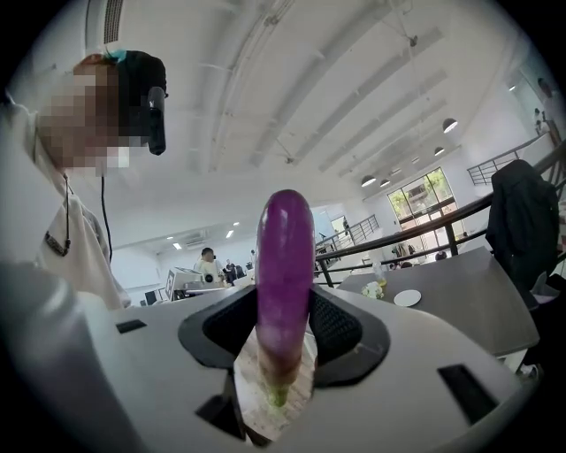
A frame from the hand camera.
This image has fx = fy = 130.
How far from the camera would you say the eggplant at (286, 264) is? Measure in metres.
0.081m

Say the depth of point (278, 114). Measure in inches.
70.8in

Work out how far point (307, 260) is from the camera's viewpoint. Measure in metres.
0.086m

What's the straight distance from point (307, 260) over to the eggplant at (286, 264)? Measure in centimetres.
1.5cm

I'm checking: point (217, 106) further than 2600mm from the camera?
nope

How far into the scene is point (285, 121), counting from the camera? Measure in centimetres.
195.7cm

